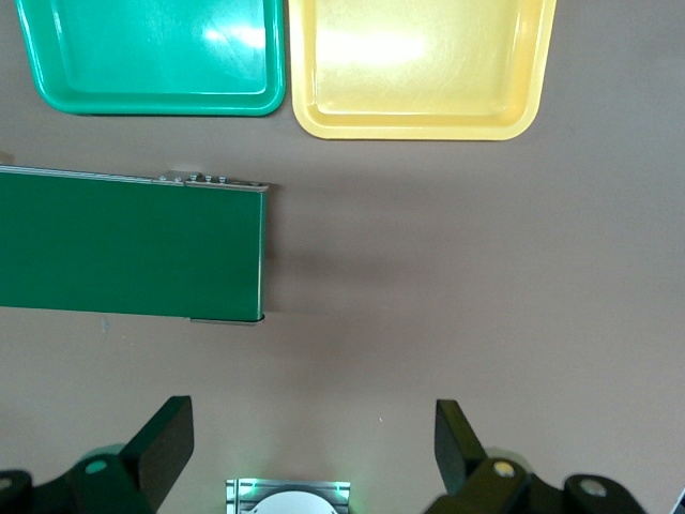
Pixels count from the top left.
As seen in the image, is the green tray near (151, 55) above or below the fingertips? above
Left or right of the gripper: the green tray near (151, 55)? left
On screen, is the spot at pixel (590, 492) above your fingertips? no
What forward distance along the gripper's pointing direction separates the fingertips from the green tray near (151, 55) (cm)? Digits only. 29.9
